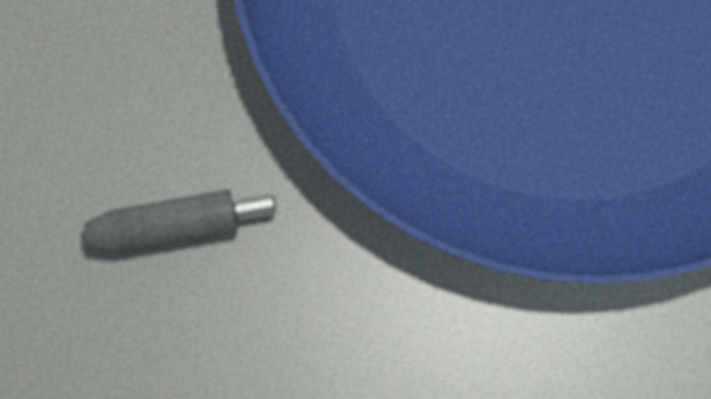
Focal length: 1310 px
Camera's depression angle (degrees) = 77 deg
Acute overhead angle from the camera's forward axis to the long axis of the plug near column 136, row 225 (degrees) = 77 deg
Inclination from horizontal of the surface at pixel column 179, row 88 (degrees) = 0 deg
